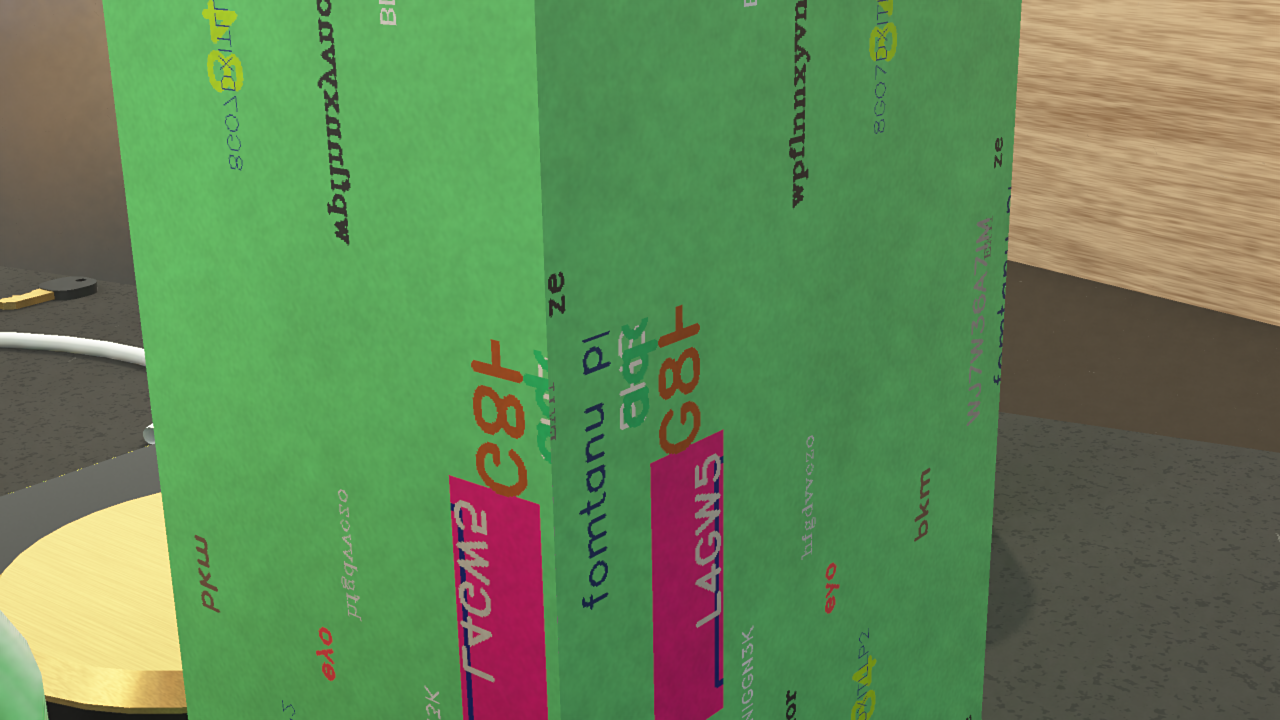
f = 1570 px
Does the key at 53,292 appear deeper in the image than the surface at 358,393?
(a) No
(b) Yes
b
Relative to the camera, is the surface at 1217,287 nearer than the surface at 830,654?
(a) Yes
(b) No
b
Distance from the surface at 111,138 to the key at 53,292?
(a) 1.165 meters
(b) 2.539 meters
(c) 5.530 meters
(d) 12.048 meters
b
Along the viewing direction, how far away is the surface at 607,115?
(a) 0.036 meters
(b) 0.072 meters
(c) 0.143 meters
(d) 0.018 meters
c
